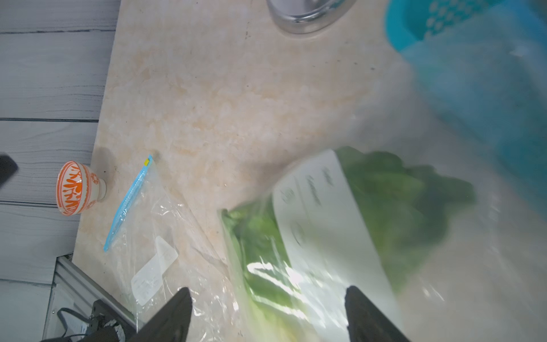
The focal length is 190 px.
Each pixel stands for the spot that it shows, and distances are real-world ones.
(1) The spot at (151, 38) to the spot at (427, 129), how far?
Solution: 52.3 centimeters
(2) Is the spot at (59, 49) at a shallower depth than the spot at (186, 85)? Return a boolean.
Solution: False
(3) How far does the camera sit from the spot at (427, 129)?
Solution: 21.1 centimeters
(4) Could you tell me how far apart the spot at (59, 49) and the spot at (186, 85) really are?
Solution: 32.1 centimeters
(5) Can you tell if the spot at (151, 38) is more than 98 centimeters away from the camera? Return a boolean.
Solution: False
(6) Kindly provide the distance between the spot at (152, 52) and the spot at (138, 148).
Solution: 19.2 centimeters
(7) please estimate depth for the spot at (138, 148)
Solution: 41.0 centimeters
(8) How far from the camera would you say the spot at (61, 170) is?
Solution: 41.5 centimeters
